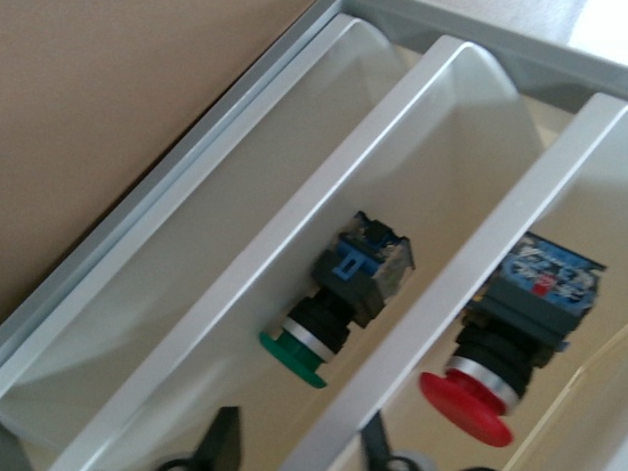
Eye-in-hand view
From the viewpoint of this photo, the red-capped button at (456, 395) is 16 centimeters away.
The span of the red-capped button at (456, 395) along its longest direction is 4 centimeters.
